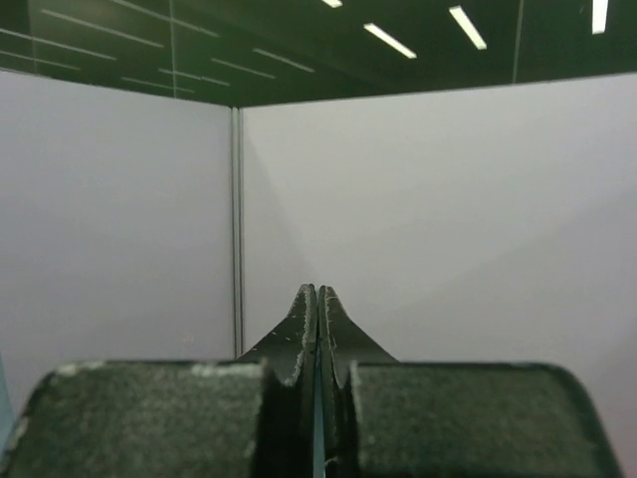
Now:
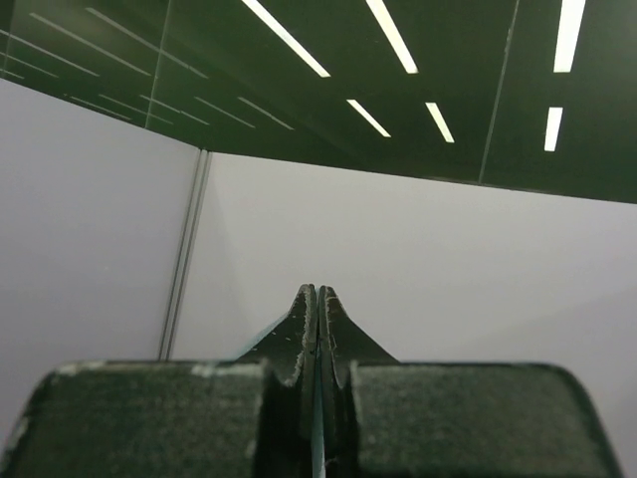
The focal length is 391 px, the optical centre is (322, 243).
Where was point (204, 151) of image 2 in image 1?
[235, 109]
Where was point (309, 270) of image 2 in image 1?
[354, 203]
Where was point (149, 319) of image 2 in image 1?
[219, 274]
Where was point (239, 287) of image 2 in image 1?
[292, 231]
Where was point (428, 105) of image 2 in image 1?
[452, 10]
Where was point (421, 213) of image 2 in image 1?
[455, 126]
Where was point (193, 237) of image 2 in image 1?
[242, 194]
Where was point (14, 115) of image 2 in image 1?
[65, 111]
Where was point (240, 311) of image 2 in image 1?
[298, 253]
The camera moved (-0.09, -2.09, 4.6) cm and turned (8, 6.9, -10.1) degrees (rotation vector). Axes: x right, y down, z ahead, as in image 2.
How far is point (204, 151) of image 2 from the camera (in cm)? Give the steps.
In image 1: (235, 109)
Lens distortion: small
Corrected for the turn = (235, 109) rotated by (-8, -6.9, 10.1) degrees = (209, 147)
Shift in x = 209 - 204 = 5 px, too small to triangulate
Estimated depth ≈ 108.9 cm
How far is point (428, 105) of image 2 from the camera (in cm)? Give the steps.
In image 1: (452, 10)
Lens distortion: small
Corrected for the turn = (452, 10) rotated by (-8, -6.9, 10.1) degrees = (425, 104)
Shift in x = 425 - 428 = -3 px, too small to triangulate
Estimated depth ≈ 287.8 cm
